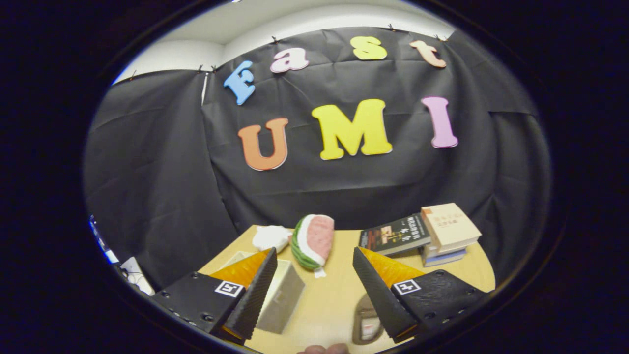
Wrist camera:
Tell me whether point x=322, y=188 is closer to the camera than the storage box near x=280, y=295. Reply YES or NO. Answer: NO.
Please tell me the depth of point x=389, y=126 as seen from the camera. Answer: 66.0 centimetres.
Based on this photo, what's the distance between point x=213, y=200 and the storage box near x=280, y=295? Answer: 98.2 centimetres.
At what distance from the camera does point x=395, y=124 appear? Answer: 65.0 centimetres.
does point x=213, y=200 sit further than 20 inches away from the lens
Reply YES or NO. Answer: YES.
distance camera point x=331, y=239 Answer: 57.1 centimetres.
